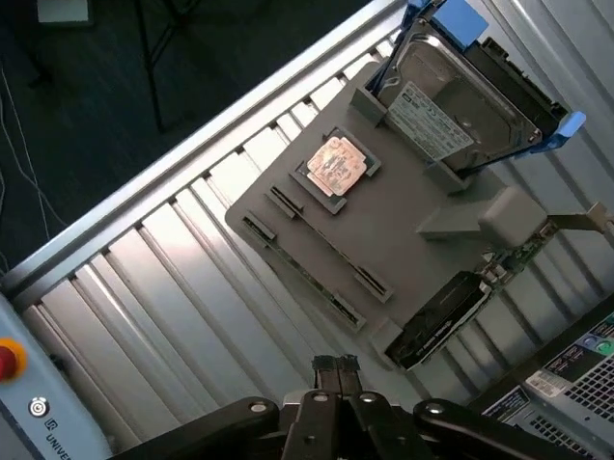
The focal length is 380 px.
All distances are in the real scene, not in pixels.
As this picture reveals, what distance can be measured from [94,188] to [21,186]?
239 millimetres

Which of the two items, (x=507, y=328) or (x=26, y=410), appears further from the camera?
(x=507, y=328)

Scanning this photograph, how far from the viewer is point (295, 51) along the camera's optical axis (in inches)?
46.78

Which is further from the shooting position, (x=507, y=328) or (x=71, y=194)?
(x=71, y=194)

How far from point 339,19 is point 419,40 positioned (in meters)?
1.119

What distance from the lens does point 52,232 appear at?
118.4cm

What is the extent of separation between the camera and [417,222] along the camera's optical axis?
0.357m

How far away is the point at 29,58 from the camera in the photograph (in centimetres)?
116.5

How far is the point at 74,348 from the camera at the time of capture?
13.94 inches

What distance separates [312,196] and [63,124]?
1180 millimetres

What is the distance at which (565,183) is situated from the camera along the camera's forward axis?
369mm

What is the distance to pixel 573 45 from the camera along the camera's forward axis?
0.370 meters

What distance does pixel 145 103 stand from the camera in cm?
118.5

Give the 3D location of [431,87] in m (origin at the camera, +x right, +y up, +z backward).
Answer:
(0.081, 0.094, -0.249)

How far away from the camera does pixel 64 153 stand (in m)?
1.189

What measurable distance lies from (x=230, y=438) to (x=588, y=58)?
461 millimetres

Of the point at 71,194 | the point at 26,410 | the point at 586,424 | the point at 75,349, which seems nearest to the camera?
the point at 586,424

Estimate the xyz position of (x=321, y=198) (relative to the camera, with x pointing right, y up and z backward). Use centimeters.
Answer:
(1.4, 2.9, -34.4)

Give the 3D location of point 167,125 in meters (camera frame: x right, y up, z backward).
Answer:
(-0.433, 0.324, -1.181)

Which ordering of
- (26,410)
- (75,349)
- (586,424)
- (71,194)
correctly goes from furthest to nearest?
(71,194)
(75,349)
(26,410)
(586,424)

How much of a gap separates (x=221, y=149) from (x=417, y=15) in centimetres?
21.0

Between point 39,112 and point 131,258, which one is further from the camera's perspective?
point 39,112

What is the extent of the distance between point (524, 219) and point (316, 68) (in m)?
0.240
